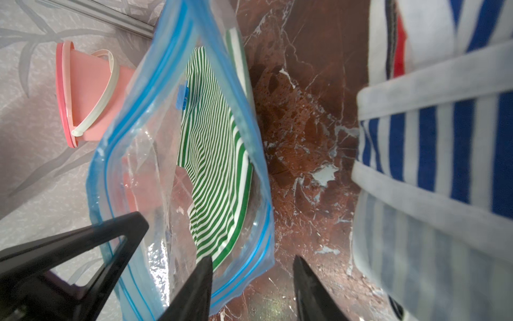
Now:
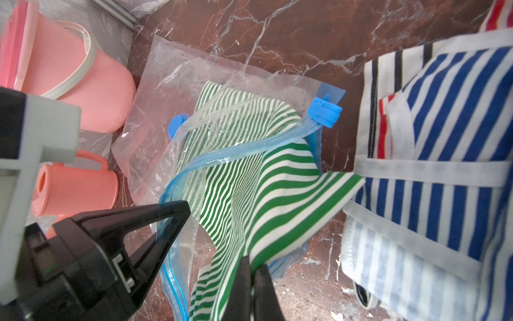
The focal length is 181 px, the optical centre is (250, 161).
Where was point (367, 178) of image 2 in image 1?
[371, 121]
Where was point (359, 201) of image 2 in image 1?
[367, 162]
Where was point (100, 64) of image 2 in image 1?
[125, 78]
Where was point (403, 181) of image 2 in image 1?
[433, 109]
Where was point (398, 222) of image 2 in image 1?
[431, 188]
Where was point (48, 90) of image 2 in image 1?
[89, 113]
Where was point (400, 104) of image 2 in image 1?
out of view
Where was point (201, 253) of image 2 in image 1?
hidden
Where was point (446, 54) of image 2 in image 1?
out of view
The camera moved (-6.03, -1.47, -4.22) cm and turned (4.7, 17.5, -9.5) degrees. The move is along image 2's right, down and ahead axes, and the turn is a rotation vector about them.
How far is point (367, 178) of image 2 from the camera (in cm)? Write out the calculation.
Same point in image 1: (371, 121)
Lens distortion: small
With the camera's turn undone = (371, 121) rotated by (-4.7, -17.5, 9.5) degrees = (305, 154)
Parallax in x = 305 − 367 = -62 px
Pixels from centre = 305 − 250 = 55 px
Depth = (focal length × move right − pixels from centre × move ahead) ÷ parallax = (181 × (-6.03) − 55 × (-4.22)) ÷ (-62) = (-1091.43 − (-232.1)) ÷ (-62) = -859.33 ÷ (-62) = 13.9 cm
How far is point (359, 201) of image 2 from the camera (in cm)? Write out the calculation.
Same point in image 1: (367, 162)
Lens distortion: small
With the camera's turn undone = (367, 162) rotated by (-4.7, -17.5, 9.5) degrees = (298, 189)
Parallax in x = 298 − 359 = -61 px
Pixels from centre = 298 − 250 = 48 px
Depth = (focal length × move right − pixels from centre × move ahead) ÷ parallax = (181 × (-6.03) − 48 × (-4.22)) ÷ (-61) = (-1091.43 − (-202.56)) ÷ (-61) = -888.87 ÷ (-61) = 14.6 cm
